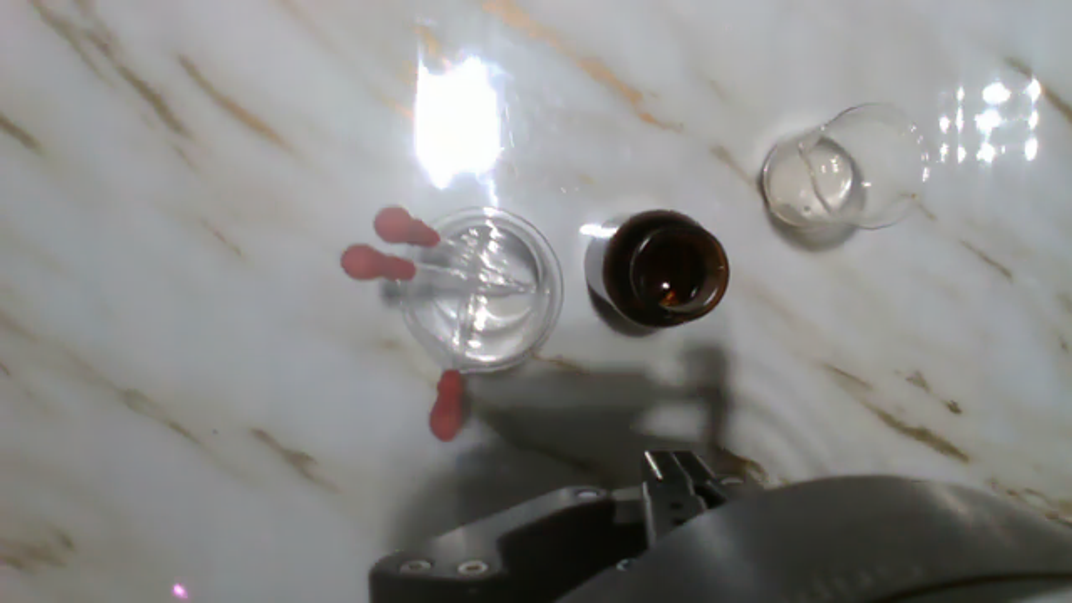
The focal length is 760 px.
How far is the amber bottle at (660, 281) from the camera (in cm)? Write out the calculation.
True size ≈ 5.4 cm
Opposite edges: (640, 213), (674, 325)
Size in the image = √((674 − 640)² + (325 − 213)²) = 117 px
Depth = focal length × true size ÷ size in the image = 760 × 5.4 ÷ 117 = 35.1 cm
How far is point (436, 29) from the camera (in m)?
0.403
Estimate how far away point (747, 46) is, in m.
0.418
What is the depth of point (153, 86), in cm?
39.3
